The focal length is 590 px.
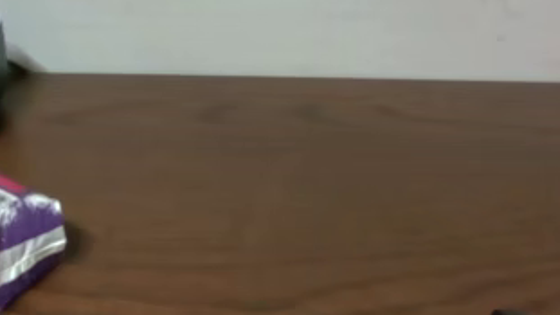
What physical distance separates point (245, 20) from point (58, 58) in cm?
19.5

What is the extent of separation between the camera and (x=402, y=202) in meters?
0.43

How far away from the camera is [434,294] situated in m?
0.36

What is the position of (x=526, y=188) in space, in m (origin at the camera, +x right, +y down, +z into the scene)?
(0.178, 0.023, 0.467)

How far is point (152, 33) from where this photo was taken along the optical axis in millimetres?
570

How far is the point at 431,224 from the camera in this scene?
414mm

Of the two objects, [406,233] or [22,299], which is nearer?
[22,299]

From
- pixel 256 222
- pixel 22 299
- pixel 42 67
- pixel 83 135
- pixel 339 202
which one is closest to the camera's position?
pixel 22 299

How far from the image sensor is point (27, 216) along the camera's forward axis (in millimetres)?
290

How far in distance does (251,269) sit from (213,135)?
0.17 metres

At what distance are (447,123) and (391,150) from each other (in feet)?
0.26

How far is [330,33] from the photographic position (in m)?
0.59

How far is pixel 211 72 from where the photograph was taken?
0.60 m

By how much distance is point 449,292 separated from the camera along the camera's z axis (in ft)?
1.17

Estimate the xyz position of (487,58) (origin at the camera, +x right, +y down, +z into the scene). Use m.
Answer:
(0.201, -0.099, 0.626)

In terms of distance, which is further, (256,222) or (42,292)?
(256,222)

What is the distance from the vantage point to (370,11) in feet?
1.93

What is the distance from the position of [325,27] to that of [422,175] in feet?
0.64

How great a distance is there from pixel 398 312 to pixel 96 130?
0.28 metres

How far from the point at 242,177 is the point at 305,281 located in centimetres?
11.6

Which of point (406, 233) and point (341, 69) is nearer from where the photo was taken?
point (406, 233)

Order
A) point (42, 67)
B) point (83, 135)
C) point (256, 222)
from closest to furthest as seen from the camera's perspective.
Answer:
1. point (256, 222)
2. point (83, 135)
3. point (42, 67)

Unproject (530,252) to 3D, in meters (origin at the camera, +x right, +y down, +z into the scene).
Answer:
(0.154, 0.060, 0.399)
